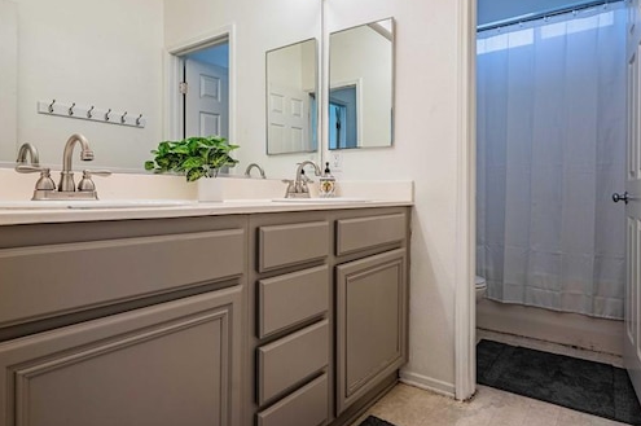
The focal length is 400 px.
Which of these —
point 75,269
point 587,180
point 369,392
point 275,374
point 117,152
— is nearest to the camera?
point 75,269

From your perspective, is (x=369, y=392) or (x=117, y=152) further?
(x=369, y=392)

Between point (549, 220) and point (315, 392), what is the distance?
74.1 inches

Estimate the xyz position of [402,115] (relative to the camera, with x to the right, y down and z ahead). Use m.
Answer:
(0.40, -0.47, 1.93)

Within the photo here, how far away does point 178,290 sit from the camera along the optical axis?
0.95 m

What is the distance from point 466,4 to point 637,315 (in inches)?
60.5

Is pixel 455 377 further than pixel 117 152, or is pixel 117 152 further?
pixel 455 377

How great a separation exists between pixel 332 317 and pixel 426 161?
871 millimetres

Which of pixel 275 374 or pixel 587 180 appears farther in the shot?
pixel 587 180

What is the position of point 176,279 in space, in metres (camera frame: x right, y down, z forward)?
(-0.32, 0.15, 0.94)

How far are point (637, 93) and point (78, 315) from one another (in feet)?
7.14

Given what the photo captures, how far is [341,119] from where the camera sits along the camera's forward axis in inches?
85.9

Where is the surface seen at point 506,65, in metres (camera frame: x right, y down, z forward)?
(1.23, -0.97, 2.54)

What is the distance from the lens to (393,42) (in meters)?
1.93

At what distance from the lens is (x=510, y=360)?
86.3 inches

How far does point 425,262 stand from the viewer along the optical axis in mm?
1884

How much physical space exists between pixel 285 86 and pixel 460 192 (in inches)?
41.5

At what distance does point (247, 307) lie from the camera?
3.68ft

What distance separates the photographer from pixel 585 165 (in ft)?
7.53

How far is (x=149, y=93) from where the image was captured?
1528mm

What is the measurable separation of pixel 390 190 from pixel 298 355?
0.95 m

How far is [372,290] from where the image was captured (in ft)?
5.37

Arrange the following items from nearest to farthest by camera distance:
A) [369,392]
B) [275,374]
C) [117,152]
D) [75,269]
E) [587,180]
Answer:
[75,269] → [275,374] → [117,152] → [369,392] → [587,180]
